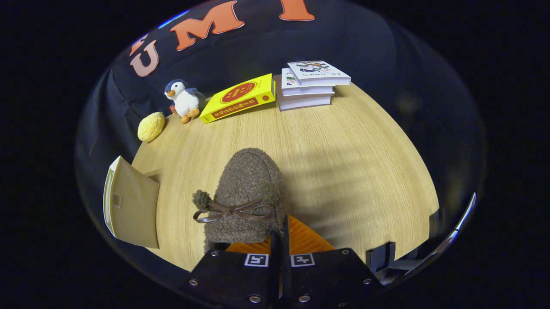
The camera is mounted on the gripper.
Which one is more in the foreground, the light wooden tabletop at pixel (344, 154) or pixel (310, 96)? The light wooden tabletop at pixel (344, 154).
Which one is farther, camera-wise: pixel (308, 167) or pixel (183, 120)? Pixel (183, 120).
farther from camera: pixel (257, 113) than pixel (340, 190)? (Y/N) Y.
Could you estimate how far pixel (372, 245) is from the camera? Give it in centimeters. 15.3 cm.
Is pixel (168, 219) nearer than 20 cm to the camera or not? (Y/N) N.
Report the point-to-point distance between pixel (340, 190) and the light wooden tabletop at pixel (344, 154). Give it in centimeters. 8.9 cm.
